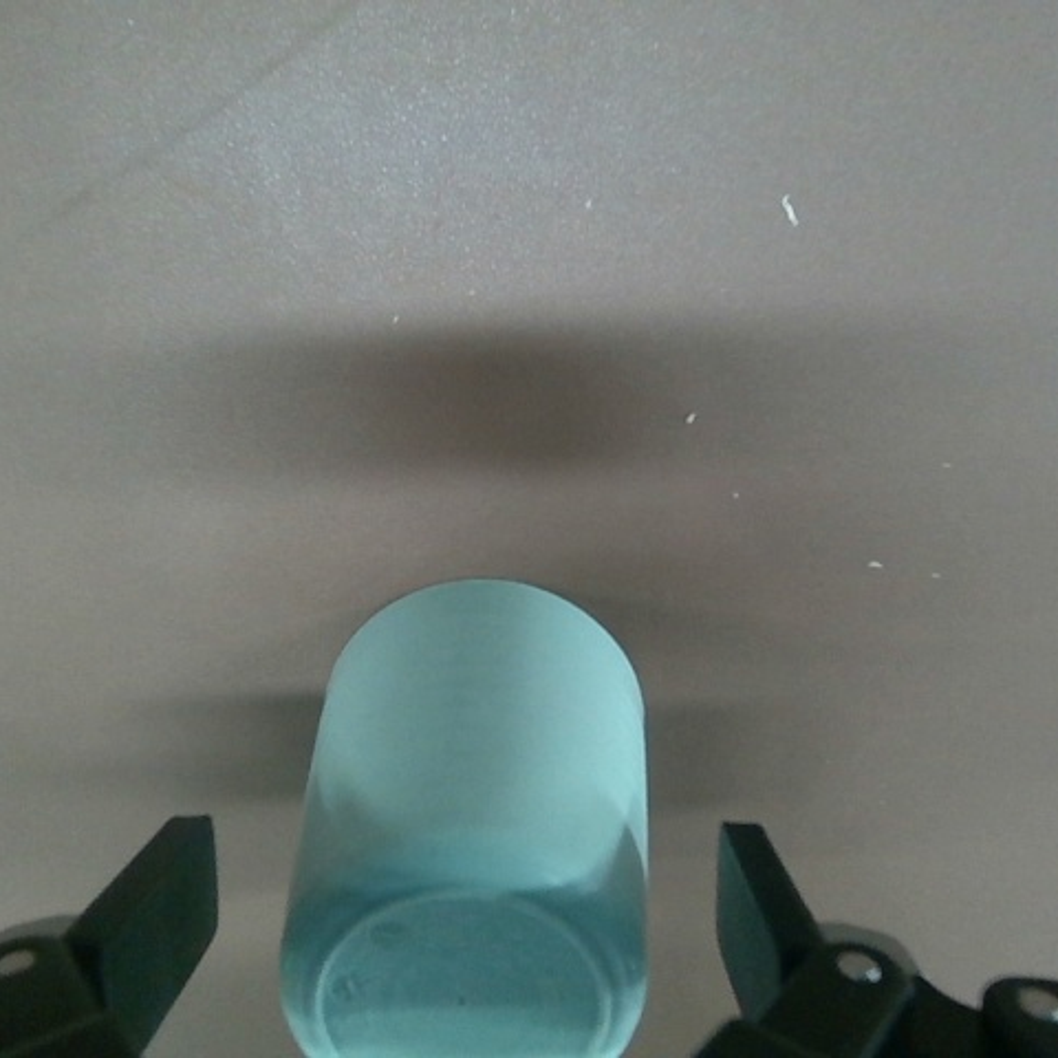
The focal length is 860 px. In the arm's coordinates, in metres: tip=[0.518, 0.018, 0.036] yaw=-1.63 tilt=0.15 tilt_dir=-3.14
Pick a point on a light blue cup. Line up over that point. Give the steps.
Light blue cup: pixel (466, 915)
Going straight down, the gripper lands at: (476, 842)
Gap right in the image ≈ 0.001 m
Gap up in the image ≈ 0.018 m (measured in the arm's xy plane; from this camera angle, the point appears below the landing spot)
Image right, in the arm's axes = (cos(yaw), sin(yaw)) = (cos(-1.63), sin(-1.63)) = (-0.059, -0.998)
Image up, in the arm's axes = (-sin(yaw), cos(yaw)) = (0.998, -0.059)
Move = gap right · image right + gap up · image up = 0.001 · (-0.059, -0.998) + 0.018 · (0.998, -0.059) = (0.018, -0.002) m
New position = tip + move = (0.518, 0.018) + (0.018, -0.002) = (0.536, 0.016) m
Length of the move = √(0.018² + (-0.002)²) = 0.018 m
Lined up before moving (within 0.02 m)? 0.018 < 0.02, so yes
